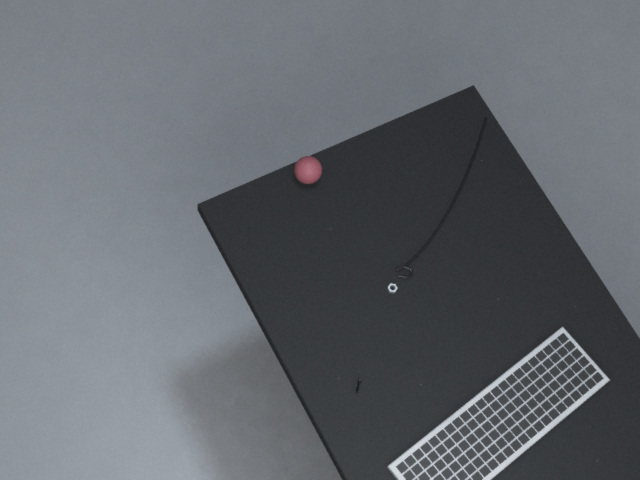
1. Let me know the depth of the surface at (277, 319).
[A] 1.23m [B] 2.13m [C] 0.71m
B
2. From where this photo was taken, how far away is the keyboard near (506, 415)?
[A] 0.55m [B] 2.08m [C] 1.07m [D] 0.28m
B
3. Does the ball near (307, 169) lie farther from the camera than the surface at (19, 109)?
[A] Yes [B] No
B
4. what is distance of the surface at (620, 297) to the camera
[A] 2.23m [B] 1.59m [C] 3.12m [D] 1.14m
C
